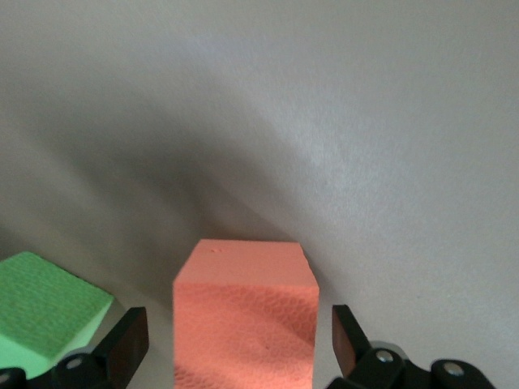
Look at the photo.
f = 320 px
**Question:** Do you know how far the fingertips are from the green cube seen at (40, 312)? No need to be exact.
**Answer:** 10 cm away.

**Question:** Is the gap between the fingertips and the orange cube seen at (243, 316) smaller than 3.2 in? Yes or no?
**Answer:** Yes.

